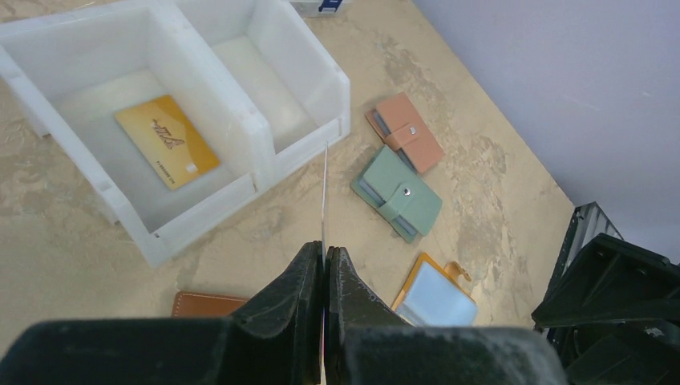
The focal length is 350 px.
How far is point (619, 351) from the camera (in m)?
0.305
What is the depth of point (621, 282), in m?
0.249
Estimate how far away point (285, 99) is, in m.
0.403
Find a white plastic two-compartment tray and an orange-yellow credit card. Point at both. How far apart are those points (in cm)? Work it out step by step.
White plastic two-compartment tray: pixel (230, 54), depth ≈ 38.6 cm
Orange-yellow credit card: pixel (176, 150), depth ≈ 32.3 cm
Offset across the image ≈ 12.0 cm
Depth offset = 38.6 − 32.3 = 6.3 cm
Total distance = √(offset across the image² + depth offset²) = √(12.0² + 6.3²) = 13.6 cm
